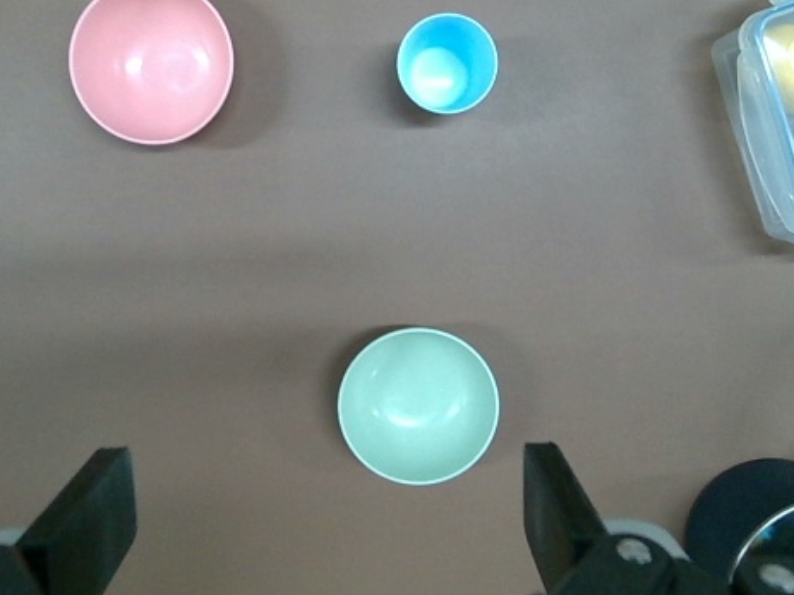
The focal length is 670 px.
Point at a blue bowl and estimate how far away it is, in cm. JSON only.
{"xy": [448, 62], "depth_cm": 57.7}
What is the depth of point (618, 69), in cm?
58.3
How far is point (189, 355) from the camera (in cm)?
60.6
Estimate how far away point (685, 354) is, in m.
0.600
